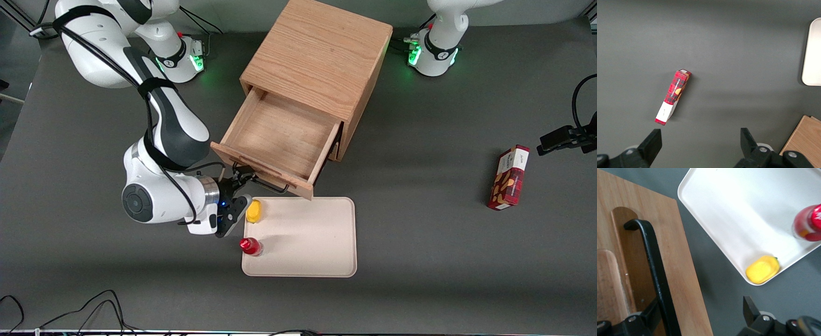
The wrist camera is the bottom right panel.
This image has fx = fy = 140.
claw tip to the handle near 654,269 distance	2.6 in
